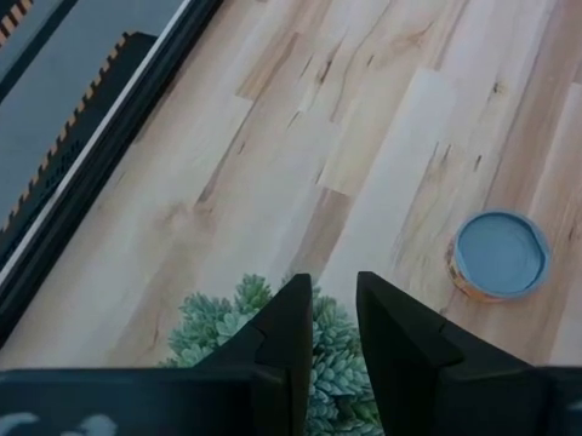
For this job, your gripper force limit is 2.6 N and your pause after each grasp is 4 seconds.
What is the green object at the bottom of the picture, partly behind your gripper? a leafy, succulent-like plant
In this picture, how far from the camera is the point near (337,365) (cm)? 19.0
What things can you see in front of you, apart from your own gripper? a green plant, a round blue-topped container, a wooden surface, a black-edged item with orange-striped trim
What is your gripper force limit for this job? Your gripper force limit is 2.6 N.
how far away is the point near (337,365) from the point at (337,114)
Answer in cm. 24.9
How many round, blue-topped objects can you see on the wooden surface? There is one round, blue-topped object.
